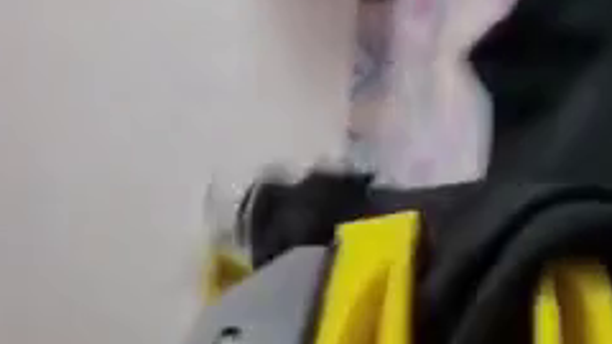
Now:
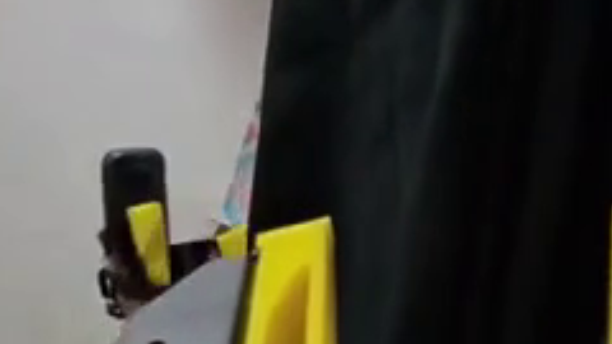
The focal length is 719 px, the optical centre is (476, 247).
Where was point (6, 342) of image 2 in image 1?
out of view
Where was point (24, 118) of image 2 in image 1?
[115, 186]
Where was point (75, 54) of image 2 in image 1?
[157, 115]
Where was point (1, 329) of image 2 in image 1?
out of view
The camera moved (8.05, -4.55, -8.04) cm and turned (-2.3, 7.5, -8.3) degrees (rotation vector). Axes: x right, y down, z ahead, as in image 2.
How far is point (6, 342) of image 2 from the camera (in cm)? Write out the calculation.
In image 1: out of view, so can't triangulate
Estimated depth: about 220.3 cm
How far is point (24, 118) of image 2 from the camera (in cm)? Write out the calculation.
In image 1: (115, 186)
Lens distortion: too large to triangulate
Estimated depth: about 205.0 cm
